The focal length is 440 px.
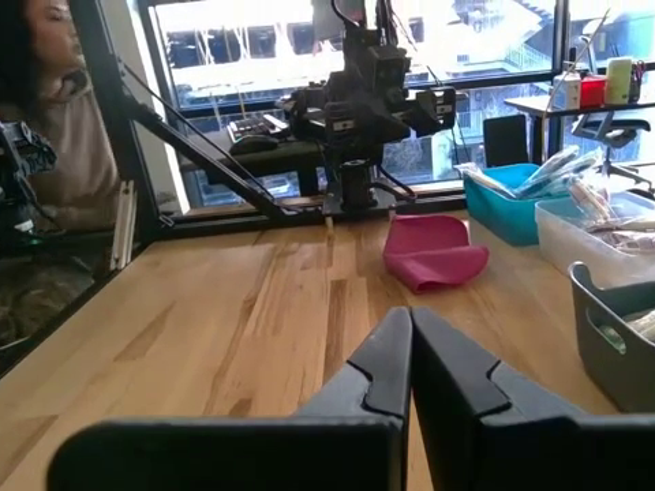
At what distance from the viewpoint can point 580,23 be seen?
3.22 m

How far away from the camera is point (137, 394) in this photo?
0.40 metres

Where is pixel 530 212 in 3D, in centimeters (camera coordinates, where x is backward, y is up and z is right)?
(-54.6, 4.3, 26.1)

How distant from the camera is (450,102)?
58.3 centimetres

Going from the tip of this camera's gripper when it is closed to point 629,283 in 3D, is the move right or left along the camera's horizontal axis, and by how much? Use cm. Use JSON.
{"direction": "right", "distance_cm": 25.3}

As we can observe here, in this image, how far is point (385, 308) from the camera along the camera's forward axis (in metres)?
0.47

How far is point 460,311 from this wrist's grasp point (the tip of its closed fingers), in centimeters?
36.2

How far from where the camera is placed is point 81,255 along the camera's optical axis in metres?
0.83

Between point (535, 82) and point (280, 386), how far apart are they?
3.70 meters

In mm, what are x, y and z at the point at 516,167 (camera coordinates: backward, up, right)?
(-718, 133, 319)

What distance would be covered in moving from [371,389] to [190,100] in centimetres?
382.3

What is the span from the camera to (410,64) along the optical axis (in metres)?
0.61

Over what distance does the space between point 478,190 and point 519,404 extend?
634mm

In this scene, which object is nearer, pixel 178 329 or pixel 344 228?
pixel 178 329

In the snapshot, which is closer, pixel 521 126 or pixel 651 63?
pixel 521 126

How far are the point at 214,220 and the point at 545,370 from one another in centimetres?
61.3

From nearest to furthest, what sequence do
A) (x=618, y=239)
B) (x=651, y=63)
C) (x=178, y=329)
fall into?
1. (x=618, y=239)
2. (x=178, y=329)
3. (x=651, y=63)

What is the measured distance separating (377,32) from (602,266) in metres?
0.41

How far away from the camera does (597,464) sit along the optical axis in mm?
33

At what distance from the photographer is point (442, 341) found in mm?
81

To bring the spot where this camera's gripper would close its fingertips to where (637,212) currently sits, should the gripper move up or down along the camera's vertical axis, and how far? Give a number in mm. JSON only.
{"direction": "up", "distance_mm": 59}

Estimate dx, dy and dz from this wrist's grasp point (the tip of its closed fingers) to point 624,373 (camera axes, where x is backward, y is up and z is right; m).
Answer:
(-0.166, -0.066, 0.175)

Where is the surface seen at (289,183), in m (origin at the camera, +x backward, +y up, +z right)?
(-1.223, 0.169, -0.098)

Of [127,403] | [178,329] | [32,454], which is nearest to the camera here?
[32,454]

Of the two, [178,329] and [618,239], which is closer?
[618,239]

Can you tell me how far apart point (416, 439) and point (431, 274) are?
0.23 meters

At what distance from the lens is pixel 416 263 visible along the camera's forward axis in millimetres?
524
